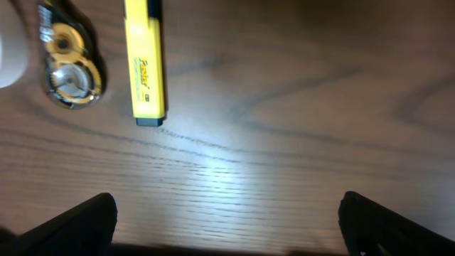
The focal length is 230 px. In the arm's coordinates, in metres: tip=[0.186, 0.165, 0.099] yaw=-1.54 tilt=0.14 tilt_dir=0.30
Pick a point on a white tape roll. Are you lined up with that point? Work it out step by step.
White tape roll: pixel (15, 50)
Going straight down, the gripper lands at: (231, 129)
Gap right in the image ≈ -0.179 m
Gap up in the image ≈ 0.066 m
Image right, in the arm's axes = (cos(yaw), sin(yaw)) = (cos(-1.54), sin(-1.54)) = (0.031, -1.000)
Image up, in the arm's axes = (-sin(yaw), cos(yaw)) = (1.000, 0.031)
Move = gap right × image right + gap up × image up = -0.179 × (0.031, -1.000) + 0.066 × (1.000, 0.031) = (0.060, 0.181) m
Target = tip + move = (0.186, 0.165) + (0.060, 0.181) = (0.246, 0.346) m
Distance to move = √(0.060² + 0.181²) = 0.191 m
Lined up (within 0.02 m)? 0.191 ≥ 0.02, so no
